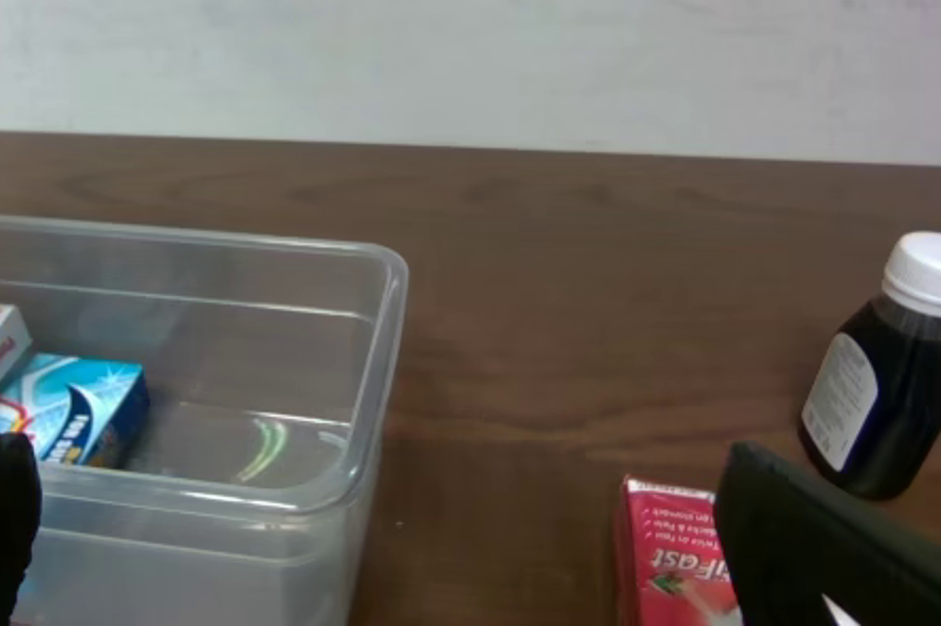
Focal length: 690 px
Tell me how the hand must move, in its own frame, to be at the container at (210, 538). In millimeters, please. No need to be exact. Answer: 46 mm to the left, 81 mm down and 65 mm forward.
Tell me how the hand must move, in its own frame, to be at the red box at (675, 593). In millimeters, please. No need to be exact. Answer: 97 mm to the right, 124 mm down and 83 mm forward.
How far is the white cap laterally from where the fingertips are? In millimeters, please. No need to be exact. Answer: 202 mm to the right.
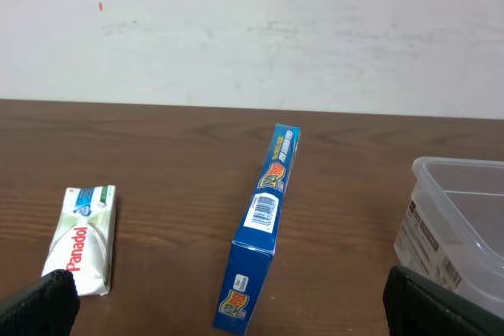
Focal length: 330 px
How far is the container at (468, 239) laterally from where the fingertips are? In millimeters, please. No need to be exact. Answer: 162 mm to the right.
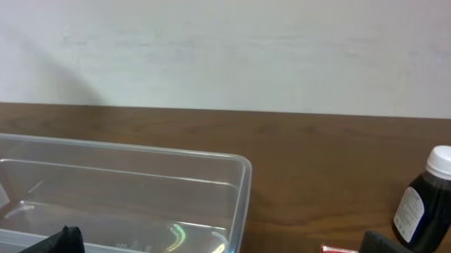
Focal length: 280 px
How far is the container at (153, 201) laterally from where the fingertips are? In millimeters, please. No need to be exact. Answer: 80 mm to the left.
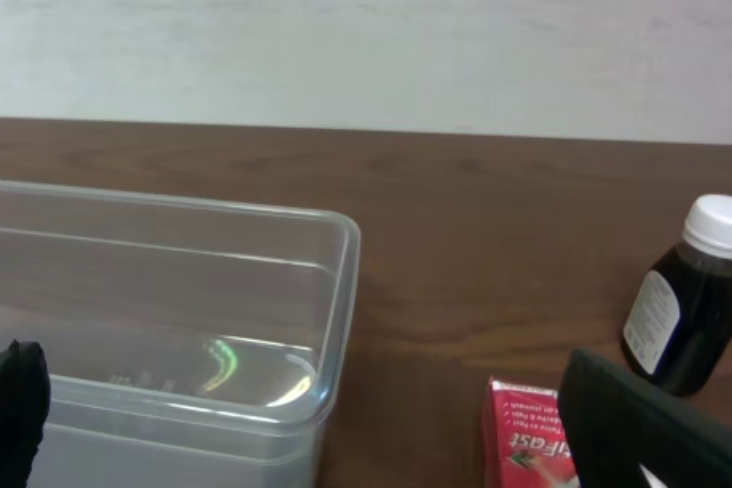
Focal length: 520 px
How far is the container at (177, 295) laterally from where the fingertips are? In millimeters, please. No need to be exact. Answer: 80 mm to the left.
